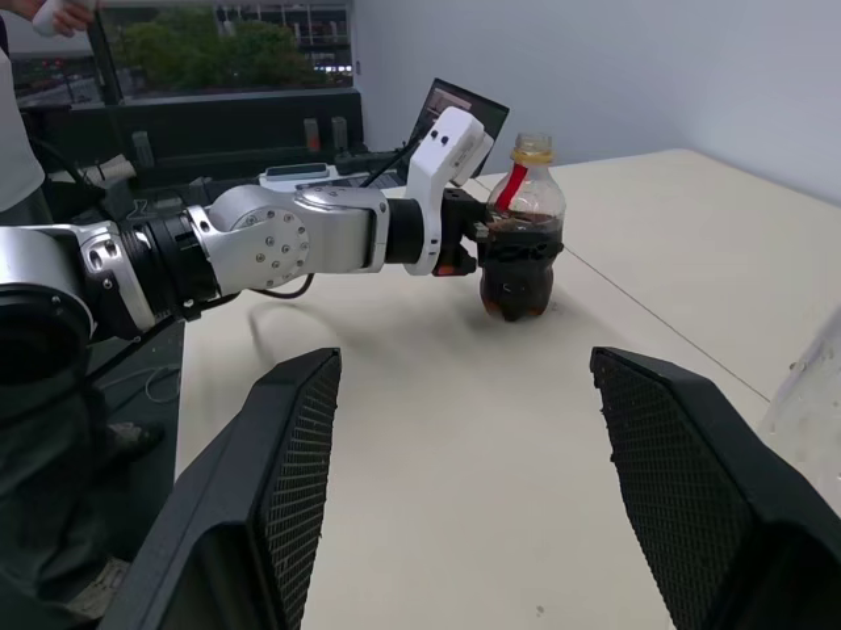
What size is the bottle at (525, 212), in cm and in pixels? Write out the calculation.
Actual size ~ 14.4 cm
Edge pixels: (517, 319), (532, 134)
Size in the image = sqrt((532 - 517)**2 + (319 - 134)**2) = 186 px
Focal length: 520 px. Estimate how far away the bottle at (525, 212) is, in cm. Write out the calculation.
Depth = focal length * actual size / size in the image = 520 * 14.4 / 186 = 40.3 cm
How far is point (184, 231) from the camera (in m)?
0.300
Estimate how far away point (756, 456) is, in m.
0.065
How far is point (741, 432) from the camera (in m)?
0.068
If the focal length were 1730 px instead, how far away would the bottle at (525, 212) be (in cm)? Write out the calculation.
Depth = focal length * actual size / size in the image = 1730 * 14.4 / 186 = 133.9 cm
